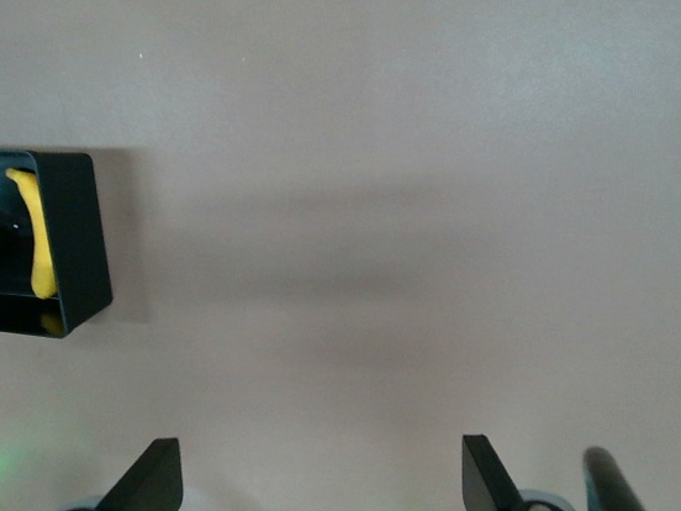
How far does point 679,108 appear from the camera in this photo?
47.4cm

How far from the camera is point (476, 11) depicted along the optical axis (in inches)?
19.63

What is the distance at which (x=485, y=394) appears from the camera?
0.606 meters

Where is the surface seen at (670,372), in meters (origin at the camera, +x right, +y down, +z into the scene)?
(0.387, 0.137, 0.540)

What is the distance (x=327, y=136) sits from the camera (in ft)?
1.876

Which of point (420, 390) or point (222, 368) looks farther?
point (222, 368)

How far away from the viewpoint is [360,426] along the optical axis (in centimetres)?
66.6

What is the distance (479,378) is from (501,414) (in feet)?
0.191

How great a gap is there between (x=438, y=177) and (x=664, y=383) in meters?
0.362

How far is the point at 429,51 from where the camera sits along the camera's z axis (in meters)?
0.520

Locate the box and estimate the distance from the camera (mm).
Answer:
(78, 219), 629 mm

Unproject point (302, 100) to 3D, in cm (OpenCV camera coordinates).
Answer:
(-4.4, -18.2, 56.8)

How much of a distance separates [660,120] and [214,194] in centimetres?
51.8

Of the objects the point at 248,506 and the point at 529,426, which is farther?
the point at 248,506

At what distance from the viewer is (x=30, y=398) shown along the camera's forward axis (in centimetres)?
81.7

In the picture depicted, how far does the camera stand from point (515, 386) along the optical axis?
593 mm

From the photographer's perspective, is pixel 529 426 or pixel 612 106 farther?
pixel 529 426

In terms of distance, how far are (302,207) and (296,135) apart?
0.088 meters
